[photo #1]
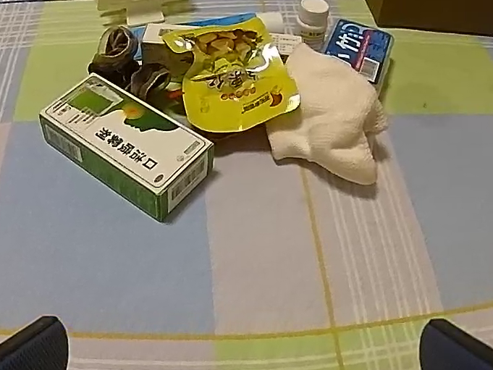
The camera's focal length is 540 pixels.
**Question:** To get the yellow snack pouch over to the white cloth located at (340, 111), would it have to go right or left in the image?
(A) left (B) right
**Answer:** B

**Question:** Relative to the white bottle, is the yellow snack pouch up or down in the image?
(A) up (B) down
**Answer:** B

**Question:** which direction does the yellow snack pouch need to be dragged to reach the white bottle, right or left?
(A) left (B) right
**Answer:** B

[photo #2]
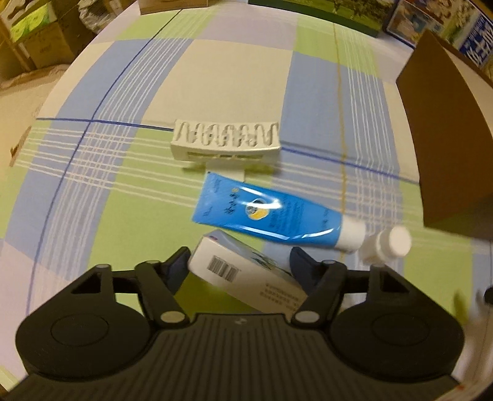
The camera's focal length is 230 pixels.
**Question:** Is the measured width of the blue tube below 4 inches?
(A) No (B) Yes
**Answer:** B

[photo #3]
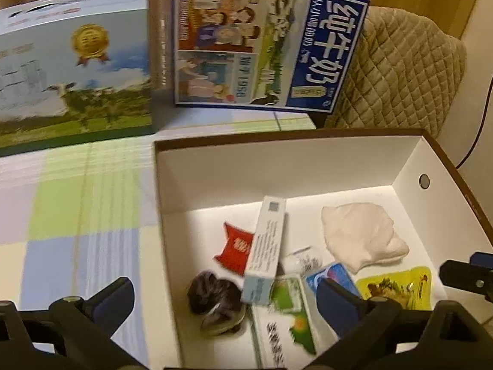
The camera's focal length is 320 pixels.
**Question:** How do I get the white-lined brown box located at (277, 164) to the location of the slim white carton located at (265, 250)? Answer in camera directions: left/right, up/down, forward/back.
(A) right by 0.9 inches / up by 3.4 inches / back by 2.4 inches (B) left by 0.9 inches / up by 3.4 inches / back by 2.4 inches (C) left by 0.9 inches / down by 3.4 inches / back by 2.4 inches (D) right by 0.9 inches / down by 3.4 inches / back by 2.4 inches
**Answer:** C

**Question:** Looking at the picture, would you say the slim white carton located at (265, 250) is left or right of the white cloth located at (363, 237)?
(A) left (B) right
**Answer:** A

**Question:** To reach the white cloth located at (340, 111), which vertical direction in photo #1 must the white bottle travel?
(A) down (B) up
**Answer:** A

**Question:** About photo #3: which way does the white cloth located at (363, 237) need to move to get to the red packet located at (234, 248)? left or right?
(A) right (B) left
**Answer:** B

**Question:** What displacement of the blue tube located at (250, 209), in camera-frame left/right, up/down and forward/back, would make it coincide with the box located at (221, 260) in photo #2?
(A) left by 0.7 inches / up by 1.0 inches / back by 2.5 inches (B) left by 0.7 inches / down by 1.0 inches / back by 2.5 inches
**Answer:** B

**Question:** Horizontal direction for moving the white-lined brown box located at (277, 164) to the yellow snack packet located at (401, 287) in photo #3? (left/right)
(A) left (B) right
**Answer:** B

